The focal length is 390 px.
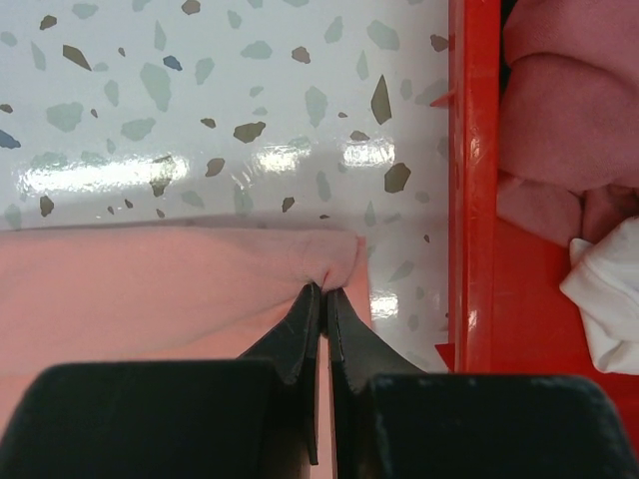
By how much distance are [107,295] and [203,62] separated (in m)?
0.146

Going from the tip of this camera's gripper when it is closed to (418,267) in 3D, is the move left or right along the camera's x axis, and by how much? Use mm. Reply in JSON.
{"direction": "right", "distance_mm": 59}

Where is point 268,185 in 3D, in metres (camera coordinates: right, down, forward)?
(-0.036, -0.036, 0.235)

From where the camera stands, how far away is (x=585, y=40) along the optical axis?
15.3 centimetres

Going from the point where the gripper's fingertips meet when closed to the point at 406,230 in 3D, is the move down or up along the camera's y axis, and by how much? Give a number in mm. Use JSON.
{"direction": "up", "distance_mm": 28}

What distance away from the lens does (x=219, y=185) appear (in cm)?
23.4

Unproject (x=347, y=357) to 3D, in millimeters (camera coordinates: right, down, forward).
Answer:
(4, 23, 79)

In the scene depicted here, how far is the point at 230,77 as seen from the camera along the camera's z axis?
0.223 metres

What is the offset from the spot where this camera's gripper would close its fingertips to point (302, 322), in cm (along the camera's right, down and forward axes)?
(-0.5, 0.2, -4.8)

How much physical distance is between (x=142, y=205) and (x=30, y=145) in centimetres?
7.2

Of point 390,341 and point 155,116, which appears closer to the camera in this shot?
point 155,116

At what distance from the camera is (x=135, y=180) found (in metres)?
0.233

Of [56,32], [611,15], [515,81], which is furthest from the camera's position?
[56,32]

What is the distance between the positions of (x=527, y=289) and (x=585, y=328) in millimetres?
46

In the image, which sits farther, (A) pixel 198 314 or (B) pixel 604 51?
(A) pixel 198 314

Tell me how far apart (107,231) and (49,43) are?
109 millimetres

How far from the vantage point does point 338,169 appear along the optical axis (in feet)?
0.768

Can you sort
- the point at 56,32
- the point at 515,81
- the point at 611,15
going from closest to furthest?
the point at 611,15 < the point at 515,81 < the point at 56,32

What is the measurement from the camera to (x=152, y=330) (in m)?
0.232

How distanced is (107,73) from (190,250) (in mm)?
112

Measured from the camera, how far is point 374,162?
9.20 inches

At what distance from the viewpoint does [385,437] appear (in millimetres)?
31

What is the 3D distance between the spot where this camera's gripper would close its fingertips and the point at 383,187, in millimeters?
108

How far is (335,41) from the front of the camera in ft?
0.723

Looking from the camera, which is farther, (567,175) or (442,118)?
(442,118)

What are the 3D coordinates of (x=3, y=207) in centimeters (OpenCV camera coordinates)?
(-19.5, -2.3, 23.4)

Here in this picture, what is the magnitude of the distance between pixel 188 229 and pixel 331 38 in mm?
135
